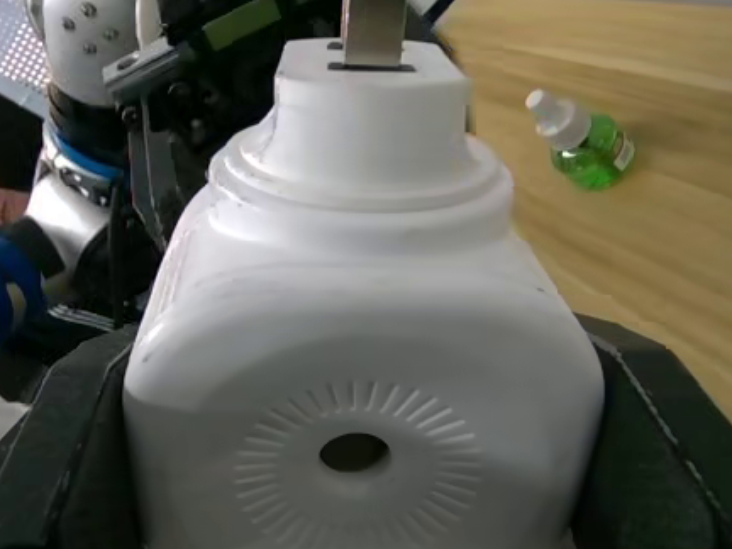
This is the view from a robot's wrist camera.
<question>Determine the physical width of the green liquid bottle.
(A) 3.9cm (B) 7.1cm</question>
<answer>(A) 3.9cm</answer>
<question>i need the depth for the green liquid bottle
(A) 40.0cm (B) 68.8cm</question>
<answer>(A) 40.0cm</answer>
